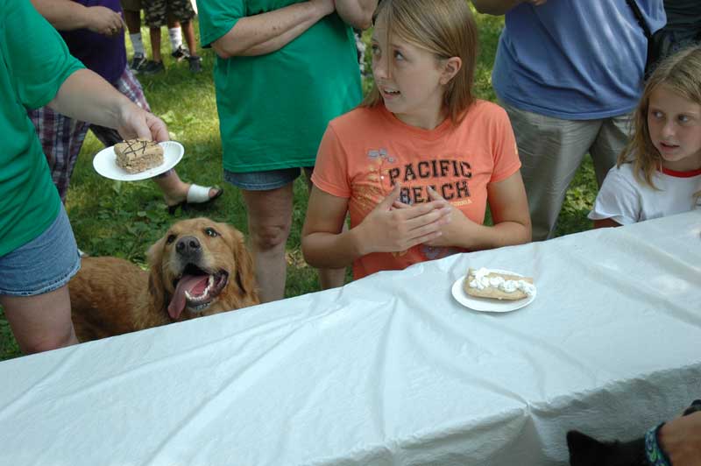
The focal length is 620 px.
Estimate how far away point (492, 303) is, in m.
1.645
